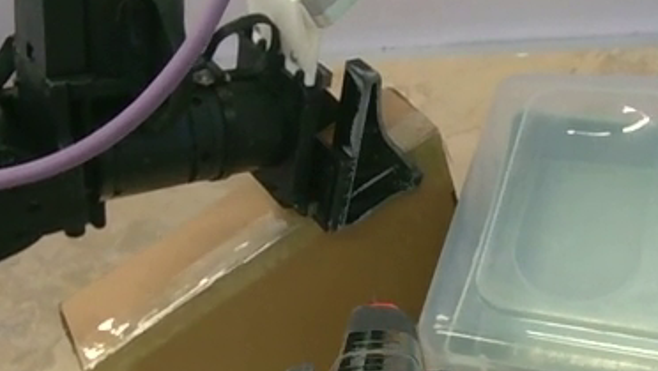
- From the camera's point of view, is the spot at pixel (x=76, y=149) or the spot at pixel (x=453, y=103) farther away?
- the spot at pixel (x=453, y=103)
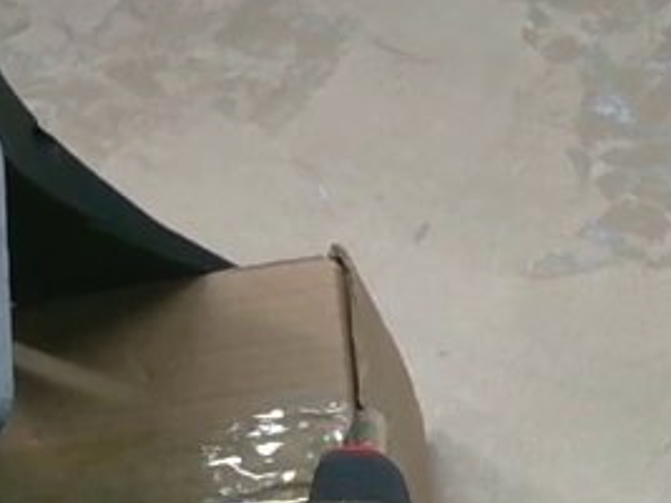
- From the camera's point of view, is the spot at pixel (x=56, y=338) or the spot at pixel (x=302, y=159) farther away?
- the spot at pixel (x=302, y=159)
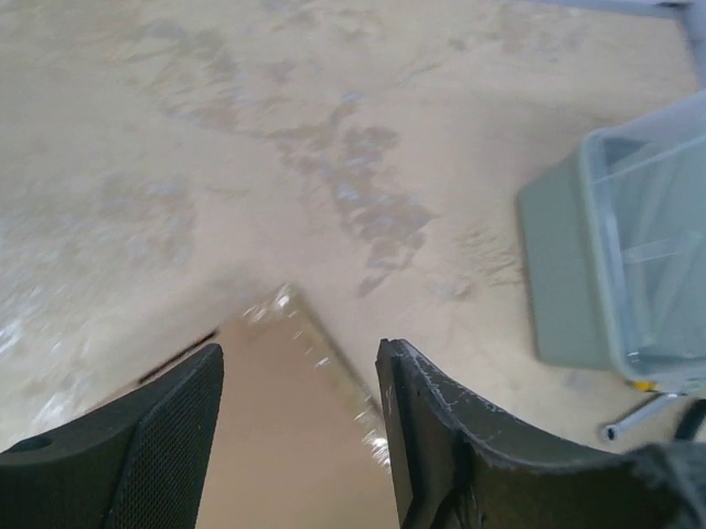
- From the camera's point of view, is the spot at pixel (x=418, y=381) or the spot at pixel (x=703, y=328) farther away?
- the spot at pixel (x=703, y=328)
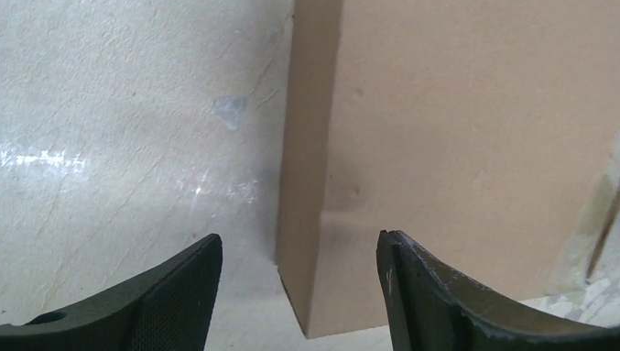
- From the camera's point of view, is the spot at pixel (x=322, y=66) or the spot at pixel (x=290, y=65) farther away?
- the spot at pixel (x=290, y=65)
